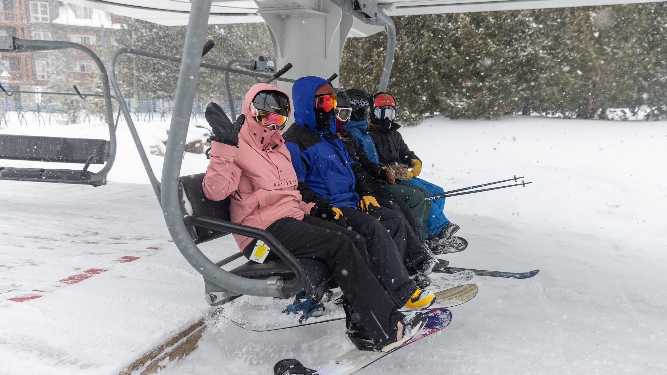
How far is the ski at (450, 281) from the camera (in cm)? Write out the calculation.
Endpoints: (430, 282), (474, 276)
Physical size ≈ 29.6 cm
Size in the image = sqrt((474 - 430)^2 + (282 - 276)^2) = 44 px
Focal length ≈ 450 px
Distance from the camera = focal length * physical size / size in the image = 450 * 29.6 / 44 = 302.7 cm
